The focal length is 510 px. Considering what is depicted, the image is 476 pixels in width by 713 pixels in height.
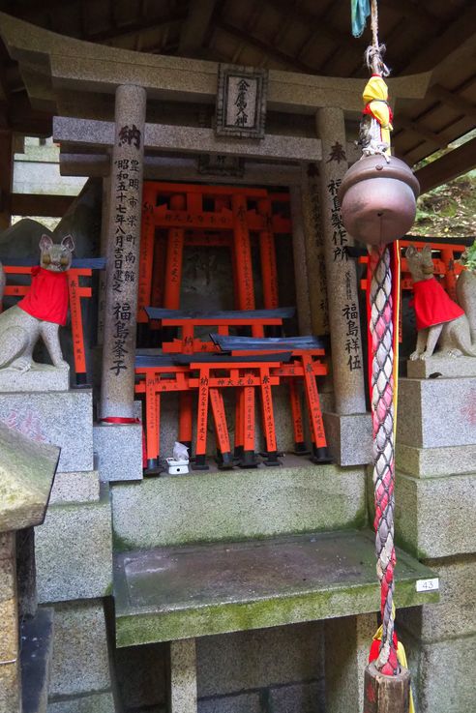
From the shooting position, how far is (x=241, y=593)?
3.14 meters

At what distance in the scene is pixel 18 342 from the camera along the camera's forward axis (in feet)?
11.4

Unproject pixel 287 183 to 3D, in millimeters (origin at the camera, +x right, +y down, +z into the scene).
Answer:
(522, -1815, 5359)

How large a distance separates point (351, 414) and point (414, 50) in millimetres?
4140

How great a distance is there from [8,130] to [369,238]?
7.71m

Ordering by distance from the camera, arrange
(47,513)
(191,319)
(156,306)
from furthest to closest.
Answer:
(156,306), (191,319), (47,513)

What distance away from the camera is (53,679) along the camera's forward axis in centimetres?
307

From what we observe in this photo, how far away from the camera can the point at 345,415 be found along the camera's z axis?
432cm

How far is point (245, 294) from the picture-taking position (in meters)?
5.20

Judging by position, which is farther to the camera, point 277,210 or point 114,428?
point 277,210

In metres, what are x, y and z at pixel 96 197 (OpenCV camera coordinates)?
(-1.54, -1.72, 5.55)

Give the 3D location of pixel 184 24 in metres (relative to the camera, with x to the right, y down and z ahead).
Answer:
(-0.67, -4.12, 6.35)

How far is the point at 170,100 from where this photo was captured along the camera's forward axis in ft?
14.9

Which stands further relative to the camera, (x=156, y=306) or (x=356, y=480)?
(x=156, y=306)

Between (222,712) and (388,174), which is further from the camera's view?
(222,712)

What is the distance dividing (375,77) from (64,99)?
396cm

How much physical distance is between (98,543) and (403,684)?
6.89 ft

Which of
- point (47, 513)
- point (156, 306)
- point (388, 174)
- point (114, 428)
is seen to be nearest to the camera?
point (388, 174)

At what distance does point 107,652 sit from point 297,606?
4.03 ft

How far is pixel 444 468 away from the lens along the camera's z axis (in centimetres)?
375

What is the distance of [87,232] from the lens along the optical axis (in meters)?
5.45

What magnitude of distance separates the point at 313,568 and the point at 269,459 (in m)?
1.04

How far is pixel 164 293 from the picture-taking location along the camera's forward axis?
5.25m
